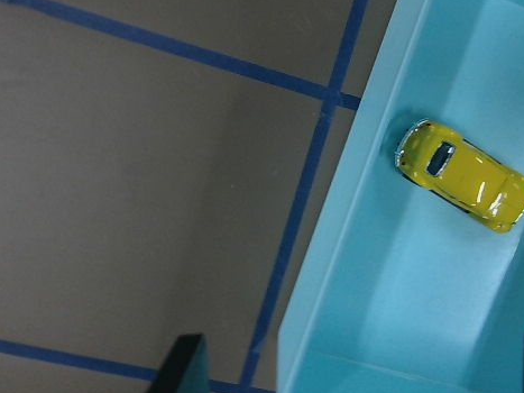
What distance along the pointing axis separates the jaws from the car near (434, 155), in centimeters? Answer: 20.6
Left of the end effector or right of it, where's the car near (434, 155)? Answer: right
